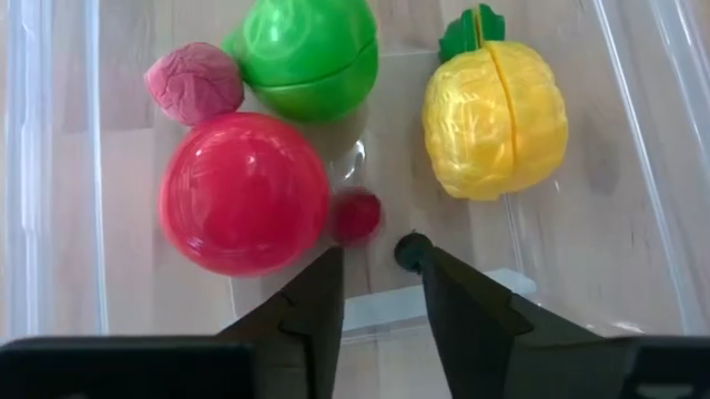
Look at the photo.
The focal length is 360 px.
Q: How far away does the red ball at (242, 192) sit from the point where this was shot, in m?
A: 0.103 meters
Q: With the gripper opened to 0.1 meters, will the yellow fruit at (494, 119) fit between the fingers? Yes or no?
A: yes
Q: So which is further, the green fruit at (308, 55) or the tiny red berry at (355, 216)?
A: the tiny red berry
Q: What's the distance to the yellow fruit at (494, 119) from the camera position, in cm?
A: 11.5 centimeters
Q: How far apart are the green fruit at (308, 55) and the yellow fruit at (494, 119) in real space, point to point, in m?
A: 0.062 meters
